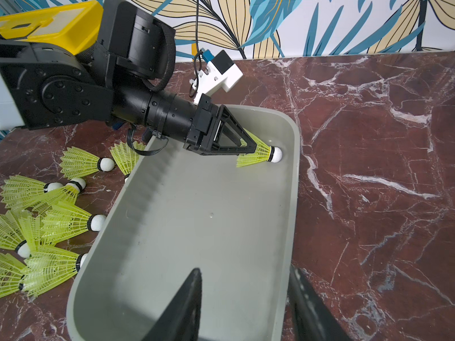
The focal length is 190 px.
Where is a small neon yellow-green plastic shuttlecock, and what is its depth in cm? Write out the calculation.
Pixel: (67, 220)
Endpoints: (67, 202), (76, 235)
Size in pixels = sqrt((76 - 67)^2 + (235 - 202)^2) = 34 px
True size: about 5.5 cm
Depth = focal length * true size / size in pixels = 190 * 5.5 / 34 = 30.7 cm
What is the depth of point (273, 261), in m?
0.27
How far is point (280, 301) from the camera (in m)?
0.20
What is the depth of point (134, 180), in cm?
31.0
